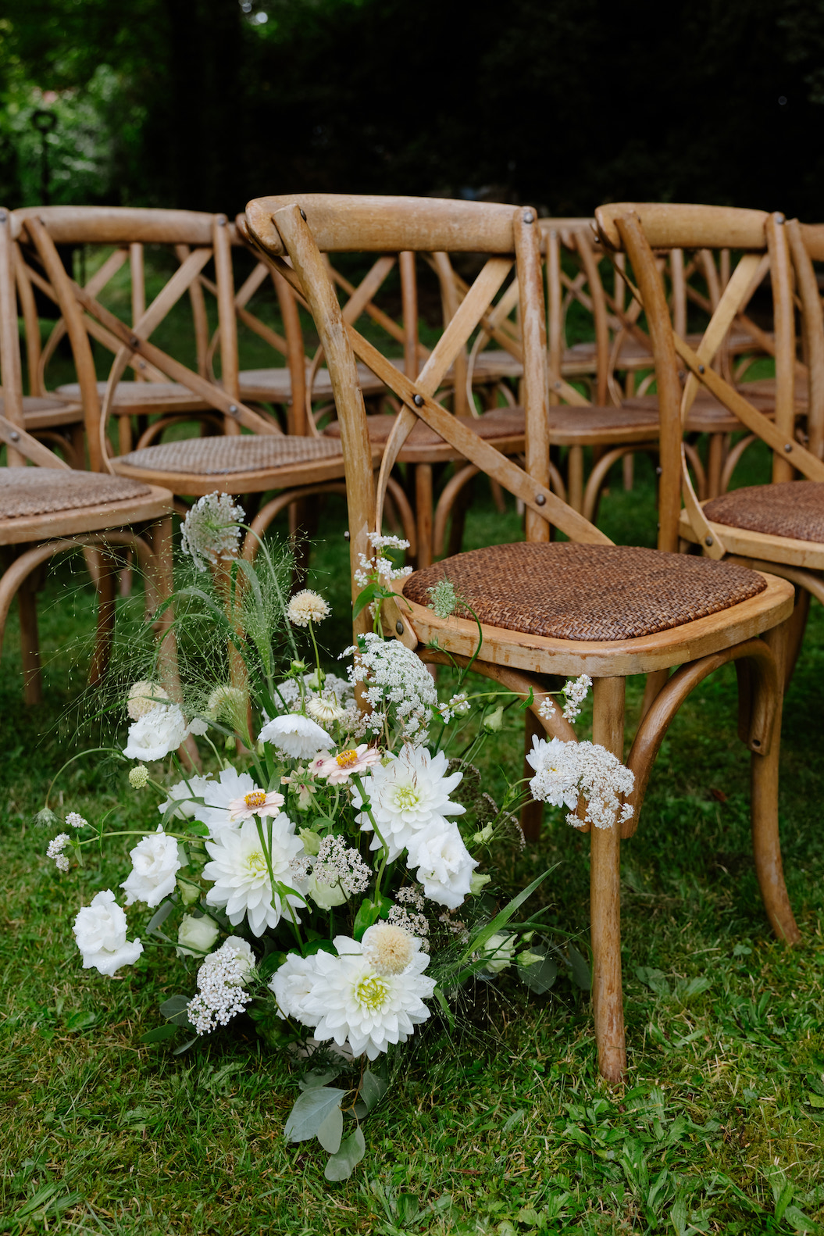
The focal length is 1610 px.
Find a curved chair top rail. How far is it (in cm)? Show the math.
Pixel: (390, 223)
Edge pixels: (246, 218), (535, 218)
Size in pixels = 535 - 246 = 289 px
Actual size ≈ 34.7 cm
Distance = focal length · actual size / size in pixels = 1610 · 34.7 / 289 = 193.3 cm
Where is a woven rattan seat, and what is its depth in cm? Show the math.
Pixel: (587, 590)
Edge pixels: (404, 585), (762, 590)
Size in pixels = √((762 - 404)² + (590 - 585)²) = 358 px
Actual size ≈ 39.4 cm
Distance = focal length · actual size / size in pixels = 1610 · 39.4 / 358 = 177.2 cm
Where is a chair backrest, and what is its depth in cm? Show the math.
Pixel: (416, 394)
Edge pixels: (342, 198), (535, 539)
Size in pixels = √((535 - 342)² + (539 - 198)²) = 392 px
Actual size ≈ 47.2 cm
Distance = focal length · actual size / size in pixels = 1610 · 47.2 / 392 = 193.9 cm
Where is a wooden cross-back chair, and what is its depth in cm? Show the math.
Pixel: (543, 573)
Edge pixels: (351, 203), (790, 938)
Size in pixels = √((790 - 351)² + (938 - 203)²) = 856 px
Actual size ≈ 94.8 cm
Distance = focal length · actual size / size in pixels = 1610 · 94.8 / 856 = 178.3 cm
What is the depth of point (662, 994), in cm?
186.8
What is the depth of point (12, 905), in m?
2.07
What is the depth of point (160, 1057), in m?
1.76
